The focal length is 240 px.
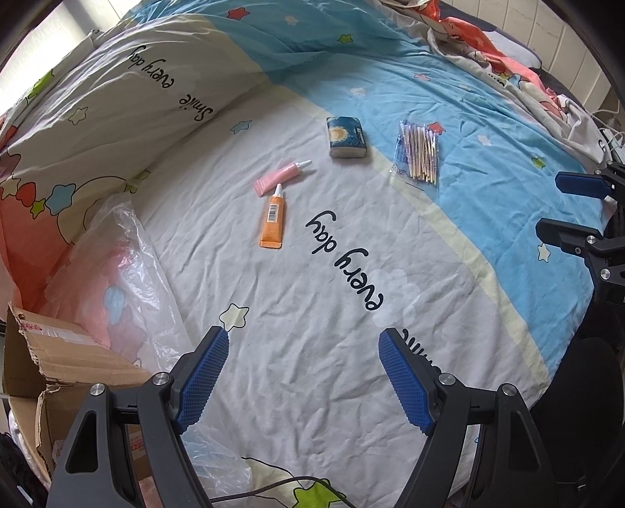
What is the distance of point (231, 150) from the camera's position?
0.311 m

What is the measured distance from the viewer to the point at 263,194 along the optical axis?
277 millimetres

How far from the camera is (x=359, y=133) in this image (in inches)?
10.72

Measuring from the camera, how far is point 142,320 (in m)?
0.238

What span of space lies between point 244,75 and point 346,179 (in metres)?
0.263

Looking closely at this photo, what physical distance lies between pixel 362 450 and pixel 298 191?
0.940 feet

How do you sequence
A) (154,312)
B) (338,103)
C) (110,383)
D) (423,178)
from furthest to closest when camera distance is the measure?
(338,103), (423,178), (154,312), (110,383)

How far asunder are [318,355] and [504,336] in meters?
0.205

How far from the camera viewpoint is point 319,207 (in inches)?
10.28

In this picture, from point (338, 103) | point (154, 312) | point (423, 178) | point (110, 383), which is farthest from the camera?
point (338, 103)

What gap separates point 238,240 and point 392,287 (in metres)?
0.171

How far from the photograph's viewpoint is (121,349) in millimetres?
229

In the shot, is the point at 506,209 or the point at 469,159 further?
the point at 469,159

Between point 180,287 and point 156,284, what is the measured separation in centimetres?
3.0

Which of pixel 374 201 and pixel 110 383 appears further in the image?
pixel 374 201

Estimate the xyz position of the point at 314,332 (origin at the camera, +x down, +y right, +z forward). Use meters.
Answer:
(0.073, 0.002, 0.216)

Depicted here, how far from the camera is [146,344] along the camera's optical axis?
0.229 metres

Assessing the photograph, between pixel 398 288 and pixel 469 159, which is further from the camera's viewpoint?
pixel 469 159

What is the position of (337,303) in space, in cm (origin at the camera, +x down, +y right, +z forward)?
(4.6, 2.4, 22.4)

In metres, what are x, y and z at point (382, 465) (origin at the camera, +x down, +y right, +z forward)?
(0.207, 0.073, 0.163)

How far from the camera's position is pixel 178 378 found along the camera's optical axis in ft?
0.220

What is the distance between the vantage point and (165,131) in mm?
296

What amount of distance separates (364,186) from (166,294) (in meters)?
0.253
